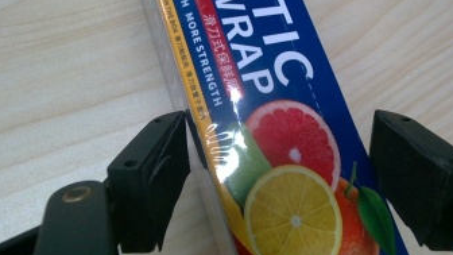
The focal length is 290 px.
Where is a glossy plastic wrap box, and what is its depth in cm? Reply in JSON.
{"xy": [301, 220], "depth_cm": 6.8}
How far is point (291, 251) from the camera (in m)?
0.066
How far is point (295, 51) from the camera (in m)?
0.078
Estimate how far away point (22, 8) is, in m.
0.131
